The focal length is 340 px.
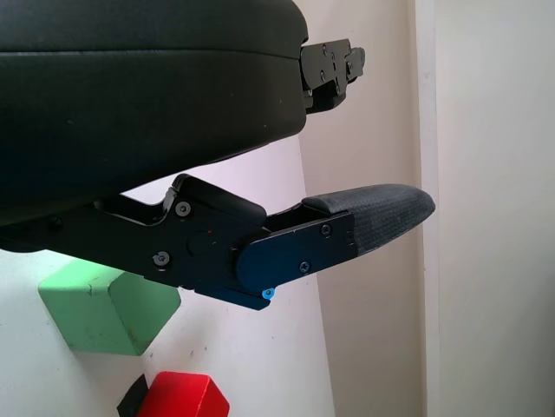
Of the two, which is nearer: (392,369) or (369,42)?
(369,42)

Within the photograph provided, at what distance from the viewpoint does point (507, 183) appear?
62.0 cm

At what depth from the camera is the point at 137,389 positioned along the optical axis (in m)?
0.237

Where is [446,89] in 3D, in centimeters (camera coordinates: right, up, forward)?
(29.3, 20.0, 58.4)

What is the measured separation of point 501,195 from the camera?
63.0 centimetres

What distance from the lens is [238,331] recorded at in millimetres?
388

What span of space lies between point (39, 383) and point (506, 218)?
734mm

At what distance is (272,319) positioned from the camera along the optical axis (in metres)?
0.484

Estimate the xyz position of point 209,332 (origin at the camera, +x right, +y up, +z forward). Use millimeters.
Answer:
(-66, -124, 332)

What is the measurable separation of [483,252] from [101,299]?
28.10 inches

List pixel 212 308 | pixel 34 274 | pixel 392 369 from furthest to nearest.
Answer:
pixel 392 369 > pixel 212 308 > pixel 34 274

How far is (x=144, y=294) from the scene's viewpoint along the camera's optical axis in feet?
0.598

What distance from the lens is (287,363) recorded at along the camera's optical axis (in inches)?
20.67

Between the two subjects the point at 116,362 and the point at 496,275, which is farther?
the point at 496,275

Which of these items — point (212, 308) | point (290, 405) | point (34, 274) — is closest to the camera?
point (34, 274)

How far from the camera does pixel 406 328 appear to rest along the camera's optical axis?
72.0 centimetres

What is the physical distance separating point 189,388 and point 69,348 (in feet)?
0.289

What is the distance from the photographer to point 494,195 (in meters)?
0.631

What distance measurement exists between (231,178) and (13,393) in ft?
0.847

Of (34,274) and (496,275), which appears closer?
(34,274)

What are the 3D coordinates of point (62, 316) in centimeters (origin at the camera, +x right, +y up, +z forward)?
(-11.3, -5.9, 17.8)

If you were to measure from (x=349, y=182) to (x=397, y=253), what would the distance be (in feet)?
0.558

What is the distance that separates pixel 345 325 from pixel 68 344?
64.1 cm
